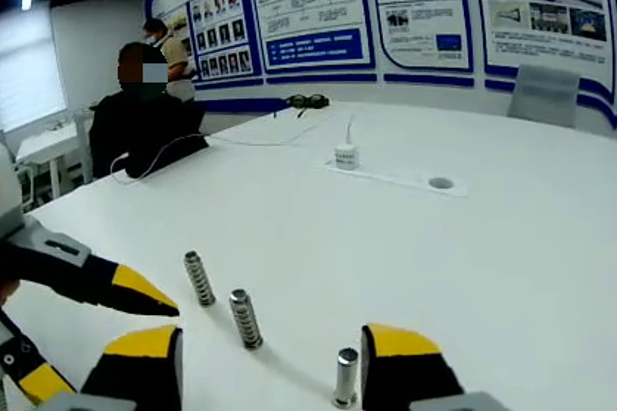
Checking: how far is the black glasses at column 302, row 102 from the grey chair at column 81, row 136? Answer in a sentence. The 3D distance between the black glasses at column 302, row 102 and the grey chair at column 81, row 136 comes to 39.9 inches.
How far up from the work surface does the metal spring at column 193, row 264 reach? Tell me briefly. The metal spring at column 193, row 264 stands 2.2 inches high.
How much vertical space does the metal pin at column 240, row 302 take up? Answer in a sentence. As it sits, the metal pin at column 240, row 302 is 2.2 inches tall.
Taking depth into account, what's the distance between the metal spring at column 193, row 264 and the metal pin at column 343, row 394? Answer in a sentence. The straight-line distance between the metal spring at column 193, row 264 and the metal pin at column 343, row 394 is 6.4 inches.
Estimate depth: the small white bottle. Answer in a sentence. The distance from the camera to the small white bottle is 20.3 inches.
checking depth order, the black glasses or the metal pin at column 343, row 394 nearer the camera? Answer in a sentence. Of the black glasses and the metal pin at column 343, row 394, nearest the camera position is the metal pin.
